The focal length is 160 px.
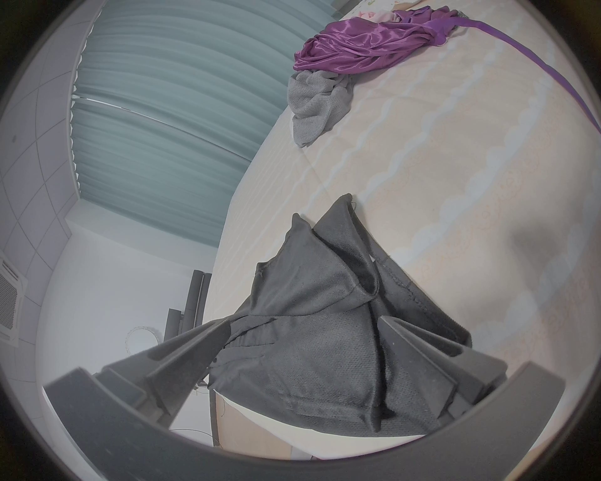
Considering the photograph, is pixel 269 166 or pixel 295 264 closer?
pixel 295 264

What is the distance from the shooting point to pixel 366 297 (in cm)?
10.7

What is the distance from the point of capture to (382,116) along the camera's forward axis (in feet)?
0.54

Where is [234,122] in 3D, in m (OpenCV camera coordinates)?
(-0.604, -1.078, 1.233)

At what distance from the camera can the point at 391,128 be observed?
150mm

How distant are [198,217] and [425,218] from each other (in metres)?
2.56

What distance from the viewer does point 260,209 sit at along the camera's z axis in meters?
0.45

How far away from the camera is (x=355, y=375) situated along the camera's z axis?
0.302 ft

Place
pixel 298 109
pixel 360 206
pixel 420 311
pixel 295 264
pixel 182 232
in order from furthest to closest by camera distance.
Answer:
1. pixel 182 232
2. pixel 298 109
3. pixel 295 264
4. pixel 360 206
5. pixel 420 311

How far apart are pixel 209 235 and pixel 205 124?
5.607ft

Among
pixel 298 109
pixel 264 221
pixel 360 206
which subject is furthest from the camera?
pixel 264 221

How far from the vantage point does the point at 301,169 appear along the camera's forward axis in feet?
1.00

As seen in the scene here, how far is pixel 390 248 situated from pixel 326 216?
0.08 metres

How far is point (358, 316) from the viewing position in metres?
0.12

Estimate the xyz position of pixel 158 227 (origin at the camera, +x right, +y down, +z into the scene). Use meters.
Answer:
(-2.154, -0.195, 1.986)

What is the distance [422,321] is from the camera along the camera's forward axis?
0.262 feet

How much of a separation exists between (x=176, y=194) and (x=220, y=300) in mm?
1965

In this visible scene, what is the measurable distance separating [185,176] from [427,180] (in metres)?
2.18

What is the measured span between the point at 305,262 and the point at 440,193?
5.49 inches

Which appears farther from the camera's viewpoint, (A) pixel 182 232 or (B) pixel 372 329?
(A) pixel 182 232

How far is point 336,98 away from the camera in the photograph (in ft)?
0.73

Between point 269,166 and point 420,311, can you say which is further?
point 269,166

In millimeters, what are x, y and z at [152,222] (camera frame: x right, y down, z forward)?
(-2204, -266, 1902)
